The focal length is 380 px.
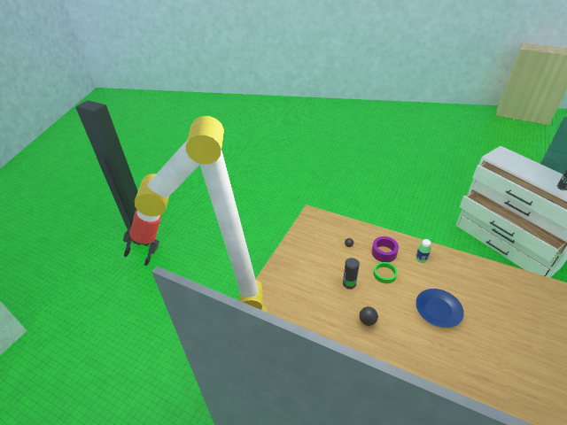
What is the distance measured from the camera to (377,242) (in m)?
1.636

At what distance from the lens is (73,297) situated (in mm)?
2361

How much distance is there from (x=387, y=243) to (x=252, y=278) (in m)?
0.690

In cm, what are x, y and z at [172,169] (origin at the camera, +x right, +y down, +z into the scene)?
(-27.2, -10.5, 94.1)

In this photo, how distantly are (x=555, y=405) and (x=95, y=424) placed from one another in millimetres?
1880

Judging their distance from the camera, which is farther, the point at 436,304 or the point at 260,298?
the point at 436,304

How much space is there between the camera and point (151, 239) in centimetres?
109.9

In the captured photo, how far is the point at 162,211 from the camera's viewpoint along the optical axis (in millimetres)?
1024

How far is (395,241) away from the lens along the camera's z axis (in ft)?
5.341

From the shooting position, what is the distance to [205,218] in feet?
9.357

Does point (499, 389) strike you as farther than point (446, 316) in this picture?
No

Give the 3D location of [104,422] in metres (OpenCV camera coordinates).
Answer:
(-0.844, 0.995, 1.820)

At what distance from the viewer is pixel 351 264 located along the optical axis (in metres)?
1.432

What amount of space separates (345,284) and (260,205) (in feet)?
5.024

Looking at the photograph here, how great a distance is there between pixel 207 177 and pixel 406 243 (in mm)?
1055

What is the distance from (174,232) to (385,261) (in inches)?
65.72

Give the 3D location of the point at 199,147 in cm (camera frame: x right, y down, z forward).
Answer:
(-18.9, -14.7, 86.9)

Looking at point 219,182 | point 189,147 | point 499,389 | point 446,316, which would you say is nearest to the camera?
point 189,147

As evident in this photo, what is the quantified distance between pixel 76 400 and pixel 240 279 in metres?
1.328

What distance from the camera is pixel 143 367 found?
2.014 m

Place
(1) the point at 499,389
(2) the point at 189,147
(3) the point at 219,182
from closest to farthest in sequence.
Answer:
(2) the point at 189,147
(3) the point at 219,182
(1) the point at 499,389

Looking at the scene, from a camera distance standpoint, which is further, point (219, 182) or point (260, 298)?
point (260, 298)

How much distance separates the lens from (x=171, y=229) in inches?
109.16
